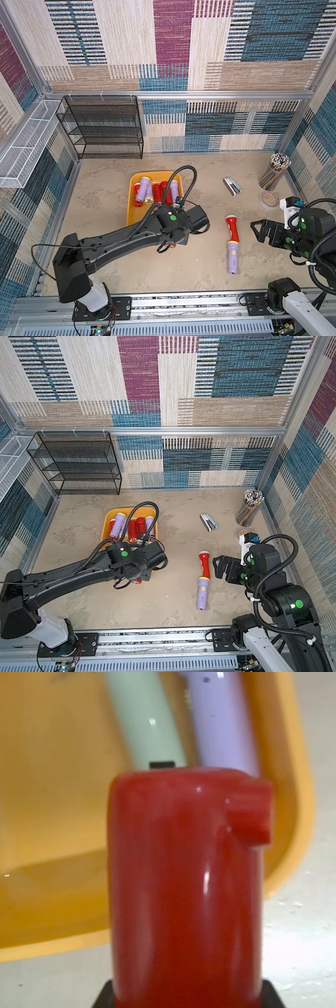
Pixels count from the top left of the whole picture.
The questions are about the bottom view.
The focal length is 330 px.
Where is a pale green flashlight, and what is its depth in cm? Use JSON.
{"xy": [145, 707], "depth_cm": 20.3}
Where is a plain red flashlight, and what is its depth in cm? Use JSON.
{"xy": [185, 910], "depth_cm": 6.0}
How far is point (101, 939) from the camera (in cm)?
18.5
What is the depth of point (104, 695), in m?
0.248
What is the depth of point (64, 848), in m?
0.255
